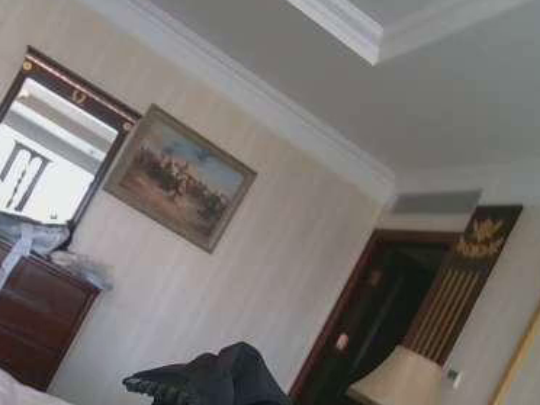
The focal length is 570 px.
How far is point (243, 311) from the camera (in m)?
3.851
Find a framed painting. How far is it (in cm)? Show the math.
Location: (179, 177)
Opposite edges: (125, 145), (234, 213)
Span in the image = sqrt((234 - 125)^2 + (213 - 145)^2) = 128 px
Real span ≈ 82.0 cm
Distance = focal length * real span / span in the image = 570 * 82.0 / 128 = 365.2 cm
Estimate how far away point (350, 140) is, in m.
3.888
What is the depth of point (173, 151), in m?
3.598
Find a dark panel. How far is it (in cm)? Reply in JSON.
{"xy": [475, 250], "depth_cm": 304.8}
